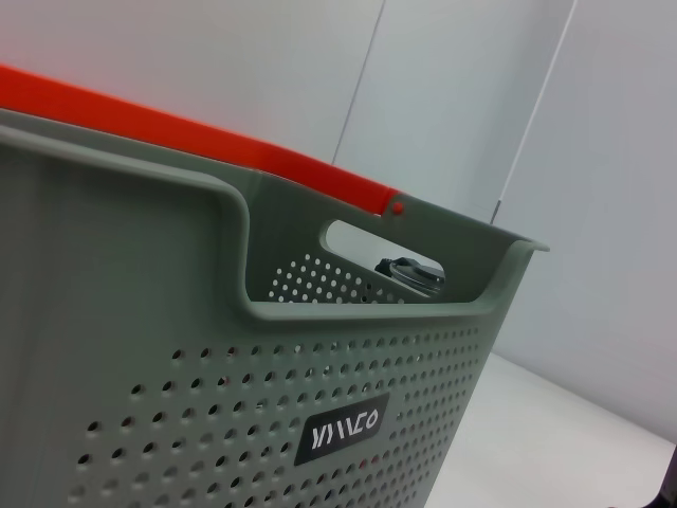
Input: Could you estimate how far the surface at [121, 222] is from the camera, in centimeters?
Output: 15.6
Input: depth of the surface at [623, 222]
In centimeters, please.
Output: 84.1
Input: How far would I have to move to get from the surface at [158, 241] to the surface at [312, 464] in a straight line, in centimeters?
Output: 13.1
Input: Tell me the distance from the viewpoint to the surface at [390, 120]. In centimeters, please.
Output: 69.2
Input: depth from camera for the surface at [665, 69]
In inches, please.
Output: 32.4
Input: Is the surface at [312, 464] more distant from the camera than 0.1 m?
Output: yes
